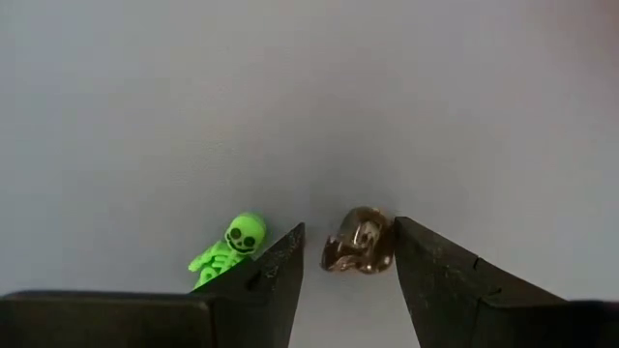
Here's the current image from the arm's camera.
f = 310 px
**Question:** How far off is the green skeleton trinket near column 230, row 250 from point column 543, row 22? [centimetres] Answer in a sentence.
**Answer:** As the crow flies, point column 543, row 22 to the green skeleton trinket near column 230, row 250 is 13.2cm.

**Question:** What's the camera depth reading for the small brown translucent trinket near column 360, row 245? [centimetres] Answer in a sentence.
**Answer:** From where the picture was taken, the small brown translucent trinket near column 360, row 245 is about 9.6cm away.

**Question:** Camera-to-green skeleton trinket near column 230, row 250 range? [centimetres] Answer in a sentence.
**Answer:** The camera sees the green skeleton trinket near column 230, row 250 at a depth of 9.7cm.

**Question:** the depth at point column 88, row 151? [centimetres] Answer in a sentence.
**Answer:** The distance from the camera to point column 88, row 151 is 9.8cm.

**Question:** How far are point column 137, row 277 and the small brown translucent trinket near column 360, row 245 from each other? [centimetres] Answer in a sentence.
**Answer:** Point column 137, row 277 and the small brown translucent trinket near column 360, row 245 are 7.4cm apart.

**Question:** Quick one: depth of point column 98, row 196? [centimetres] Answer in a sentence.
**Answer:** The camera depth at point column 98, row 196 is 10.0cm.

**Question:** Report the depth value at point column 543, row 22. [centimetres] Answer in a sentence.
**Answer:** In this image, the depth of point column 543, row 22 is roughly 10.9cm.

